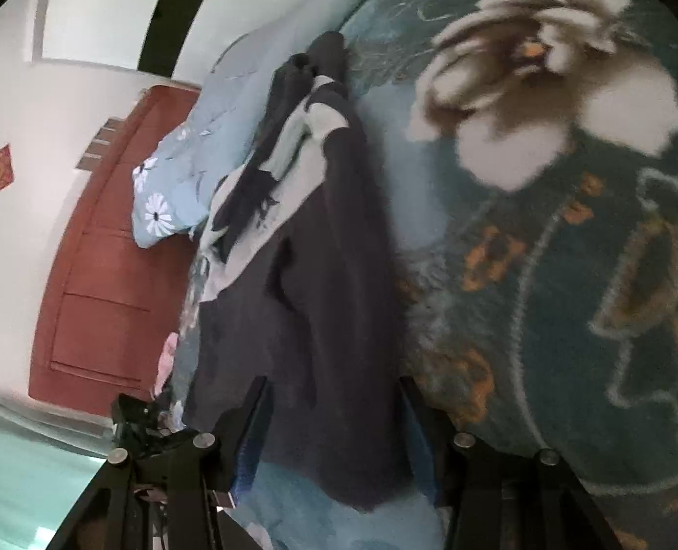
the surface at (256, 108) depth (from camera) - 535 mm
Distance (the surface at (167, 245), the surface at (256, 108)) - 785 mm
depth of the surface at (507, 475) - 57 mm
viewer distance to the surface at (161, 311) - 985 mm
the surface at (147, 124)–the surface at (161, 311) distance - 1018 mm
